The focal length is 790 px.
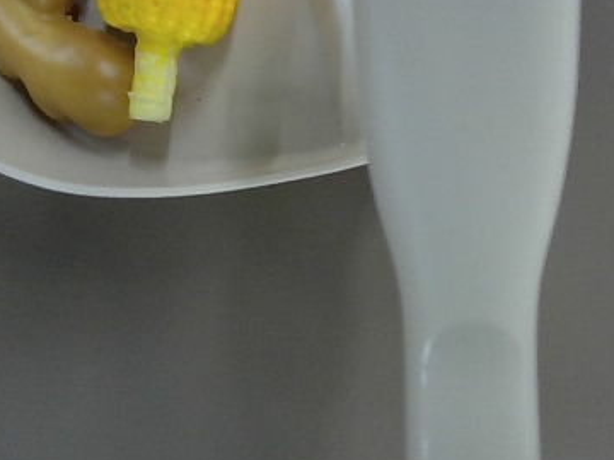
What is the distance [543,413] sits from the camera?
32.1cm

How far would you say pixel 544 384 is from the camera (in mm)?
319

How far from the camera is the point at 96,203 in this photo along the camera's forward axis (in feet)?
1.195

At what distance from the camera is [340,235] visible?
1.100 ft

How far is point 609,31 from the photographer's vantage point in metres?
0.296

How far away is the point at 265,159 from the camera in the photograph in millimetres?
333

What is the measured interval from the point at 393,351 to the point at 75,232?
15.1 cm

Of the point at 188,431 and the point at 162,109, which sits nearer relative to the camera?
the point at 162,109

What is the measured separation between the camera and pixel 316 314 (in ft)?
1.123

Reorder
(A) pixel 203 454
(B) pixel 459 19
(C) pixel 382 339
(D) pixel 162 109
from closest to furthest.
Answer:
(B) pixel 459 19
(D) pixel 162 109
(C) pixel 382 339
(A) pixel 203 454

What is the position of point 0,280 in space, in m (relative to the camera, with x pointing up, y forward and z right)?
(-0.022, 0.381, -0.138)

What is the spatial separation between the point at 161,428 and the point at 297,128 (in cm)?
14.8

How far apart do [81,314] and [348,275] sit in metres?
0.124

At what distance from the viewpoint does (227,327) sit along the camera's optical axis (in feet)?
1.161

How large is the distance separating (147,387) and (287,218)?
0.328 feet

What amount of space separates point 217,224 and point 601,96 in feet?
0.558

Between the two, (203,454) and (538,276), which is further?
(203,454)

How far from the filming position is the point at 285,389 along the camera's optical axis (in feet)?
1.149

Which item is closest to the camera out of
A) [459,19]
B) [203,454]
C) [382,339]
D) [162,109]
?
[459,19]

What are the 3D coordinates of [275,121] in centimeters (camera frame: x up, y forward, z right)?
(4.5, 33.0, -1.3)

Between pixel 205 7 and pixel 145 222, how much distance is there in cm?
11.4

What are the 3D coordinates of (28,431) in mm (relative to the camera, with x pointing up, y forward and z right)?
(-91, 386, -126)

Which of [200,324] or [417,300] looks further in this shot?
[200,324]
